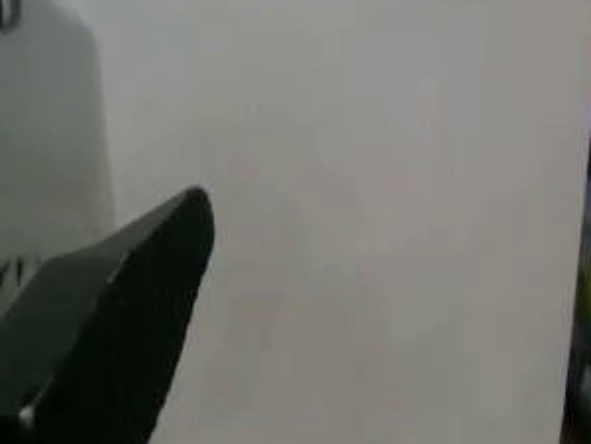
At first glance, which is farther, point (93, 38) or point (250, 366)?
point (250, 366)

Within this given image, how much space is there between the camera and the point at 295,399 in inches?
21.75

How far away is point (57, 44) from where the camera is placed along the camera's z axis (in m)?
0.446

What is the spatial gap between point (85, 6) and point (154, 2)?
0.140 feet

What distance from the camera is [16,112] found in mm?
455

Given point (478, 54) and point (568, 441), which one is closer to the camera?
point (478, 54)

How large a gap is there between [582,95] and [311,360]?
0.275m

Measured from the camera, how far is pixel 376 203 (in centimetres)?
49.7

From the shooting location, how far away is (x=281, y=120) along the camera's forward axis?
0.473 m

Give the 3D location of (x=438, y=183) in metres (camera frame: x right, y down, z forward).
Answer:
(0.114, -0.023, 0.494)

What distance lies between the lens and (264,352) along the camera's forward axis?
536 mm

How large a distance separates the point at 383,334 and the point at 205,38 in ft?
0.755

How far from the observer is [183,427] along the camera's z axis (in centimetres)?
55.5

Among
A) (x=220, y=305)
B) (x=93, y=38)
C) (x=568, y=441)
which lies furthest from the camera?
(x=568, y=441)

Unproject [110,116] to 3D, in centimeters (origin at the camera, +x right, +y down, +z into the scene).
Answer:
(-12.4, -5.5, 46.8)

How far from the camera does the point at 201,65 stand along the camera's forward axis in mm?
458

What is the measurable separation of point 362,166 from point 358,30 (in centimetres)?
7.9

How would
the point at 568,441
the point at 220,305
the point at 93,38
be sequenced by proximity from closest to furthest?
1. the point at 93,38
2. the point at 220,305
3. the point at 568,441

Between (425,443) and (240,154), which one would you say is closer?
(240,154)

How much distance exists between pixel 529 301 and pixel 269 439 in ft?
0.792

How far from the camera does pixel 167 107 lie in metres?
0.466

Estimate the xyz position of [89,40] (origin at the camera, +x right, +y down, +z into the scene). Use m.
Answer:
(-0.133, -0.091, 0.449)

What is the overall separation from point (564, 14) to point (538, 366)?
0.242 m
